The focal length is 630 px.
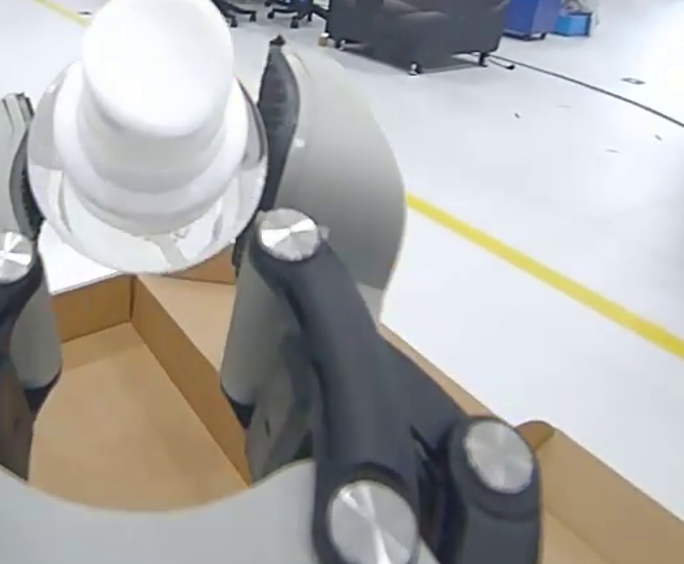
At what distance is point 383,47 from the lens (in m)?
3.526

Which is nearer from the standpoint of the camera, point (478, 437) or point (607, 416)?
point (478, 437)

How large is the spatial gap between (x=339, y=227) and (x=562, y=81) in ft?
12.298

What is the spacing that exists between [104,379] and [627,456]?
1.182 meters

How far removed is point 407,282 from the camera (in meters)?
1.859

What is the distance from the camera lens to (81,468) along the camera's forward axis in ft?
1.817

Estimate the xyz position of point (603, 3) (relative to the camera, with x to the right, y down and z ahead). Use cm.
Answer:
(217.9, -224.5, 529.2)

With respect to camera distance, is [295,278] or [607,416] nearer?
[295,278]

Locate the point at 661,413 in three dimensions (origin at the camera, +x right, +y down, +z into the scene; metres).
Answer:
(0.658, 0.262, 1.606)

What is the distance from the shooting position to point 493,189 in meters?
2.377

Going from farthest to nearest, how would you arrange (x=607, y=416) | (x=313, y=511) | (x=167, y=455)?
(x=607, y=416) → (x=167, y=455) → (x=313, y=511)

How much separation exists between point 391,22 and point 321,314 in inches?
142.43

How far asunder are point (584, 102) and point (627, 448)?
2211mm

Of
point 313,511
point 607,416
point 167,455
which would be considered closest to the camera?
point 313,511

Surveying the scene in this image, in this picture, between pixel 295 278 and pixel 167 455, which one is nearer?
pixel 295 278

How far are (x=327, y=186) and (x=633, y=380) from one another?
67.33 inches

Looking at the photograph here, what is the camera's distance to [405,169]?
2.429m

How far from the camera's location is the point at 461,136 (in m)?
2.757

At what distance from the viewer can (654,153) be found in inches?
111.02

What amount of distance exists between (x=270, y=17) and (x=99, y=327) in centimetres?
424.2

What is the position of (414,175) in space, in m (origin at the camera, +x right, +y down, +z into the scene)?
(0.263, -0.385, 2.403)

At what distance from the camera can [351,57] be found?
3622 millimetres

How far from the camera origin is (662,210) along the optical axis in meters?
2.401
